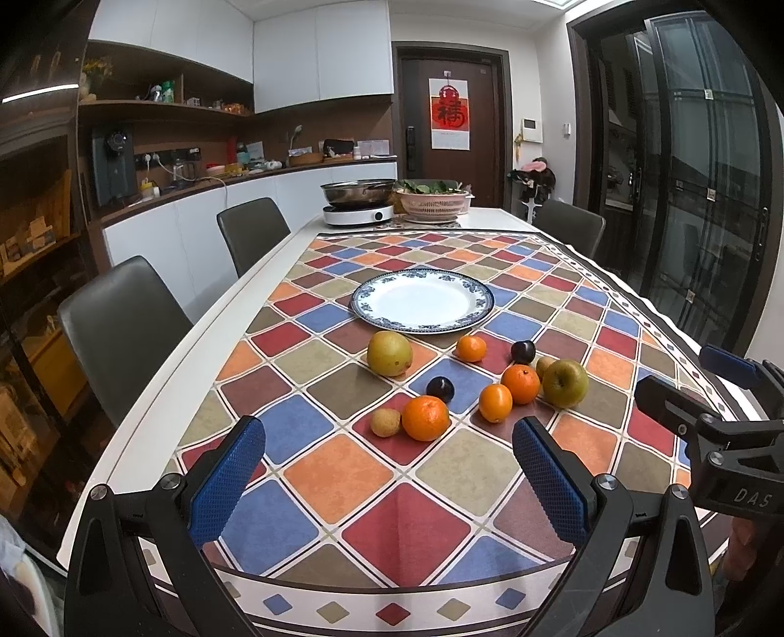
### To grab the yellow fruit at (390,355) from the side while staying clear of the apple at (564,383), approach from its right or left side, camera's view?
Left

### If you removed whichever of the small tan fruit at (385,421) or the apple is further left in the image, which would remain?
The apple

